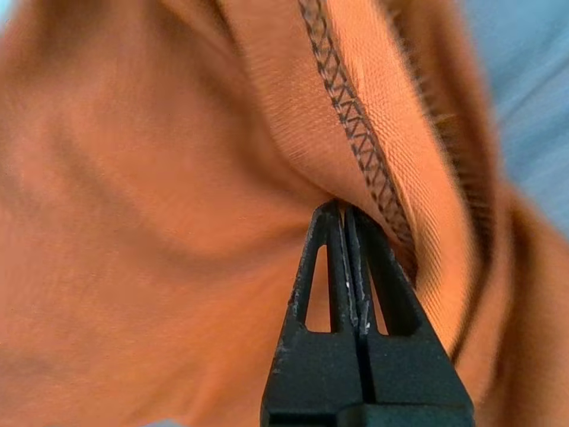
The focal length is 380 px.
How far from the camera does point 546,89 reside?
6.10 inches

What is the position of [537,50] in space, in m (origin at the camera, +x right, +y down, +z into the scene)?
(0.106, -0.068, 0.151)

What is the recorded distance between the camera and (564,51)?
0.149m

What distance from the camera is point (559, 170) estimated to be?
0.542ft

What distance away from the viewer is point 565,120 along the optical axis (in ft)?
0.517

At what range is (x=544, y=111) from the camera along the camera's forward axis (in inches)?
6.21

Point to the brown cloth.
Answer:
(107, 208)

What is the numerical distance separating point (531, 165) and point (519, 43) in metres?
0.053

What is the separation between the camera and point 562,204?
171mm

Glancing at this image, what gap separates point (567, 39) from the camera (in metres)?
0.148

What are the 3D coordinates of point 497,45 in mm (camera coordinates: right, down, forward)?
(90, -70, 153)

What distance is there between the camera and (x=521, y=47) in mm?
152
